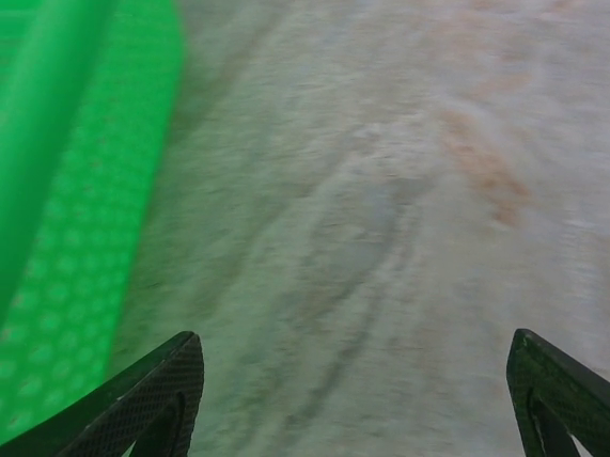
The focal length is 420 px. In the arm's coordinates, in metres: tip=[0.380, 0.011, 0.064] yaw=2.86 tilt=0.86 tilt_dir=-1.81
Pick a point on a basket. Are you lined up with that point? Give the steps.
Basket: pixel (69, 246)
Going straight down, the gripper lands at: (363, 363)
Error right in the image ~ -0.078 m
Error up in the image ~ 0.028 m
Image right, in the arm's axes = (cos(yaw), sin(yaw)) = (cos(2.86), sin(2.86)) = (-0.961, 0.278)
Image up, in the arm's axes = (-sin(yaw), cos(yaw)) = (-0.278, -0.961)
Move = error right * image right + error up * image up = -0.078 * (-0.961, 0.278) + 0.028 * (-0.278, -0.961) = (0.067, -0.049) m
Target = tip + move = (0.380, 0.011) + (0.067, -0.049) = (0.447, -0.038) m
Distance to move = sqrt(0.067**2 + (-0.049)**2) = 0.083 m
Lined up (within 0.02 m)? 0.083 >= 0.02, so no
